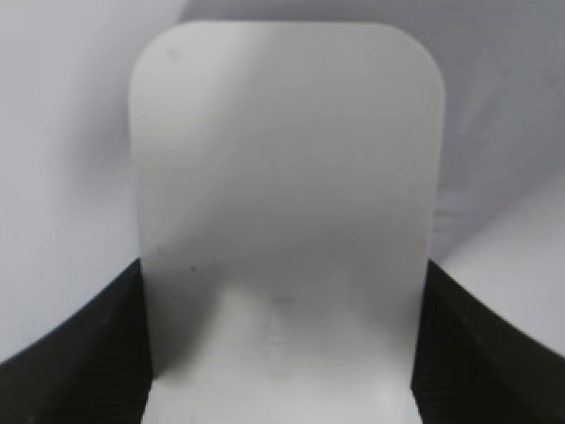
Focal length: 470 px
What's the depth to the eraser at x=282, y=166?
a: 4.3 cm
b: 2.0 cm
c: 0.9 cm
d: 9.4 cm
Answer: d
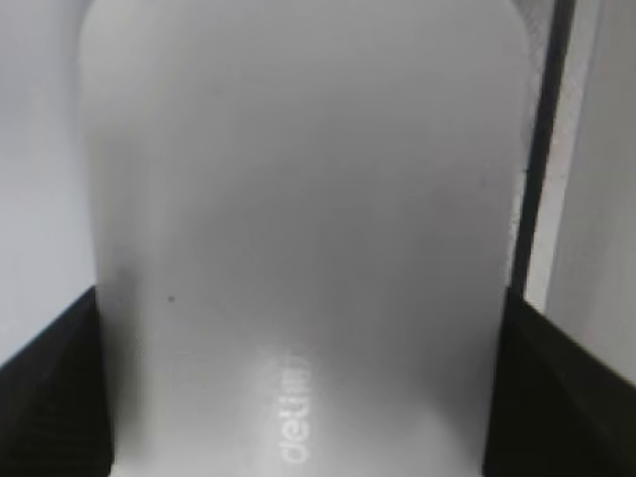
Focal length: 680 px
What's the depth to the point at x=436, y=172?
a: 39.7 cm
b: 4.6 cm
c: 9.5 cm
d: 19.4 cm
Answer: c
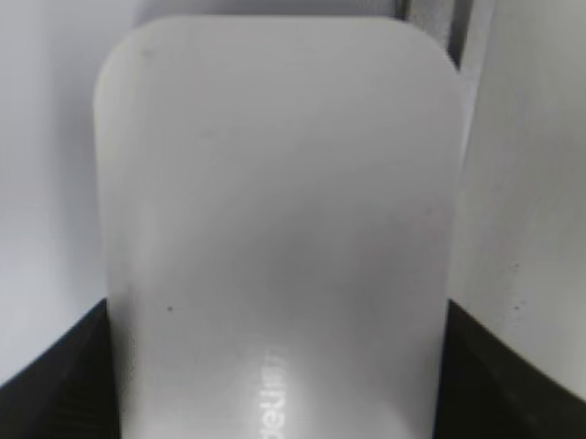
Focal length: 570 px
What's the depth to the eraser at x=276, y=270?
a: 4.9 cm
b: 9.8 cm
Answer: b
